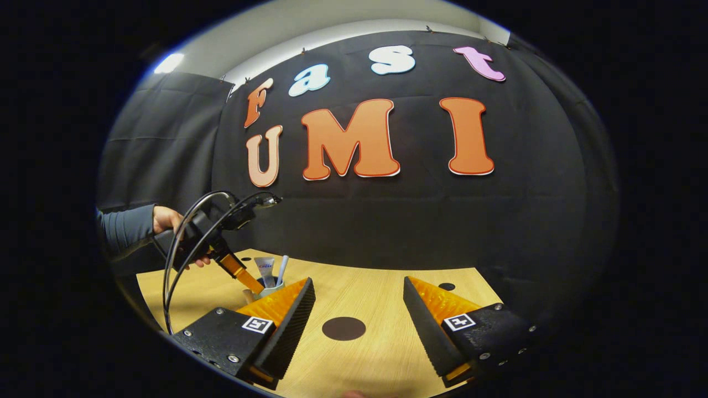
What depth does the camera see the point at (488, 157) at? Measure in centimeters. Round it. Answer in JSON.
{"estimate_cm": 43}
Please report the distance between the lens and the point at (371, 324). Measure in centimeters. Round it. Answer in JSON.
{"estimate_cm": 30}
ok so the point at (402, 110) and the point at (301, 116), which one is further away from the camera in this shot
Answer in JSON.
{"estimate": "point at (301, 116)"}
